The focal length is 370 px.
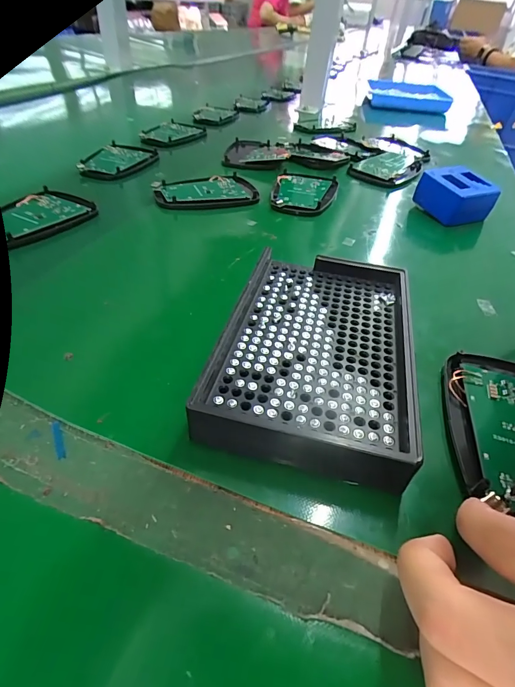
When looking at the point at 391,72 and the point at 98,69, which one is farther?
the point at 391,72

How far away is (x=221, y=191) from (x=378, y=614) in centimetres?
33.7

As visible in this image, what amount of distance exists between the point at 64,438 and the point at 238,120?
24.09 inches

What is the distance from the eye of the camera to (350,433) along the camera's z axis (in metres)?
0.150

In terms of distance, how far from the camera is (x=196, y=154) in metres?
0.492

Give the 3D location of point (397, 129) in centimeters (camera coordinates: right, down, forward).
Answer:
(28.8, -44.2, 75.7)

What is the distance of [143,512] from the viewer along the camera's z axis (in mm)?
135

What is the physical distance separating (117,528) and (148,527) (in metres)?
0.011

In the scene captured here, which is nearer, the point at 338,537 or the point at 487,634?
the point at 487,634

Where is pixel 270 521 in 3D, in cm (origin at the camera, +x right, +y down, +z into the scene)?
(0.5, 6.6, 13.6)

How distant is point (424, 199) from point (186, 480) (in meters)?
0.339

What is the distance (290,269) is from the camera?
0.239 metres

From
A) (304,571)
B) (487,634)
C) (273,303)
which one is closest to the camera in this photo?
(487,634)

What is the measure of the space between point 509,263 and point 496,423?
0.194m

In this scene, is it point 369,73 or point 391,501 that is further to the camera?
point 369,73

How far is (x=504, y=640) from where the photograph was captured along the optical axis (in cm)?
8.2

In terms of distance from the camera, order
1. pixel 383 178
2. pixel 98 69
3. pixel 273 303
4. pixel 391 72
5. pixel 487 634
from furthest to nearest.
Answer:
1. pixel 391 72
2. pixel 98 69
3. pixel 383 178
4. pixel 273 303
5. pixel 487 634

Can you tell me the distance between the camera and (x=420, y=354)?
0.209 m

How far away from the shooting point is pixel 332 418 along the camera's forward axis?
15.4 cm

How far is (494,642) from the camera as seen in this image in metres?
0.083

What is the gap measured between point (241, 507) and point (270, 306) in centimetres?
11.0

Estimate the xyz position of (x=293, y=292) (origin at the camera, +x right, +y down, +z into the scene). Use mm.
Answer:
(22, -30, 221)

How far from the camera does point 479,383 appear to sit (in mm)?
185
